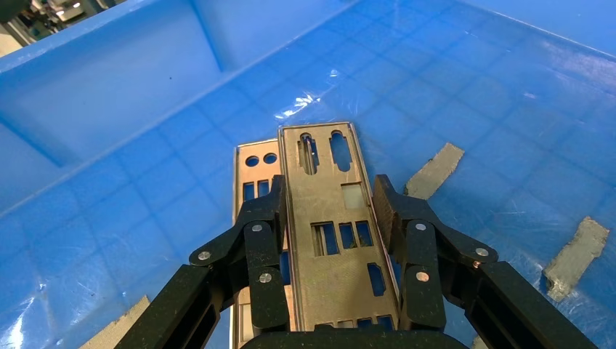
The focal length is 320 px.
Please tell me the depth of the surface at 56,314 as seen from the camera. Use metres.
0.166 m
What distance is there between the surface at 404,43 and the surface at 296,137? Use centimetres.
13.1 cm
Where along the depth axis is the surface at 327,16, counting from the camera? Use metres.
0.273 m
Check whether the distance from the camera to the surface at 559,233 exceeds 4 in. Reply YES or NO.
YES
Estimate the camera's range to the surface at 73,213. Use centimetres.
20.0 cm
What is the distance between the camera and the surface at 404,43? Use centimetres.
25.4 cm
